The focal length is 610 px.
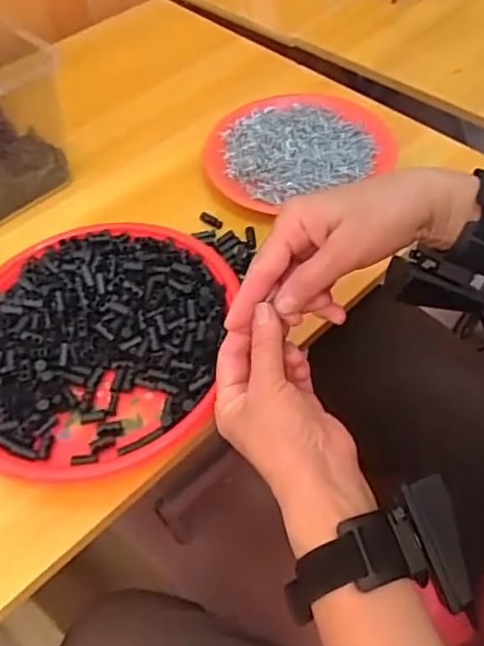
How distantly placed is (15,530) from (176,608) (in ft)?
0.427

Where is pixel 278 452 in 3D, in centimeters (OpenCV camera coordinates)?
(2.1, 7.2, 35.1)

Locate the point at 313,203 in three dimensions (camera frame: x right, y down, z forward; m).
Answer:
(0.044, -0.073, 0.365)

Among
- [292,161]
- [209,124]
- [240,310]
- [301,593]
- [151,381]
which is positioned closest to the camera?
[301,593]

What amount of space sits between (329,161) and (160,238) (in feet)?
0.640

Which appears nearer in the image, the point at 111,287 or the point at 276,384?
the point at 276,384

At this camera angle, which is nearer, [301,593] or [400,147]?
[301,593]

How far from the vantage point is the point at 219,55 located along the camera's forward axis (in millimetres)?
773

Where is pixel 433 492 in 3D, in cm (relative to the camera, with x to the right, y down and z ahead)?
(11.3, 9.8, 36.5)

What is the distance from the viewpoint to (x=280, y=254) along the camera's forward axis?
14.76 inches

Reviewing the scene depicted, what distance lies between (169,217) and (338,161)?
0.183 meters

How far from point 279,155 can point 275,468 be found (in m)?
0.366

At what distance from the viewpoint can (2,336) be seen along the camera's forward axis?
49.2cm

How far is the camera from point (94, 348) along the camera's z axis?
49.3 cm

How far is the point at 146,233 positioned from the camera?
0.558m

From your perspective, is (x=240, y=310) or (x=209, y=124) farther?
(x=209, y=124)

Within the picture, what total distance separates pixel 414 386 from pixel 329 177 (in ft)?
0.725

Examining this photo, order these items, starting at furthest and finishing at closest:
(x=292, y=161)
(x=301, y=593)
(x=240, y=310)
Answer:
1. (x=292, y=161)
2. (x=240, y=310)
3. (x=301, y=593)

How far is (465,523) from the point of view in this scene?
509 mm

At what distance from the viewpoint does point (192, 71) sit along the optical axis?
75.6 cm

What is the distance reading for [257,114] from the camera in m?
0.652

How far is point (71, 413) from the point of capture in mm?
482

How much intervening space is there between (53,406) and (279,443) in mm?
204
